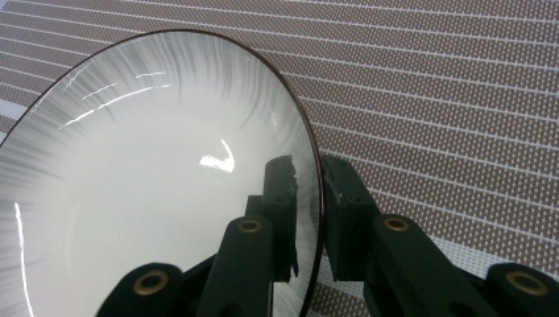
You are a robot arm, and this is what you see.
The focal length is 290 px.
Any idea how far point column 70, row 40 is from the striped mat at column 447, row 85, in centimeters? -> 25.7 cm
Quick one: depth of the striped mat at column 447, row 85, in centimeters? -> 13.8 cm
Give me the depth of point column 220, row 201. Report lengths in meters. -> 0.138 m
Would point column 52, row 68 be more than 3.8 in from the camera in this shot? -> Yep
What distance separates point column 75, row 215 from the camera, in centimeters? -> 16.4 cm
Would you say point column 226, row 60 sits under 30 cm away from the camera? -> Yep
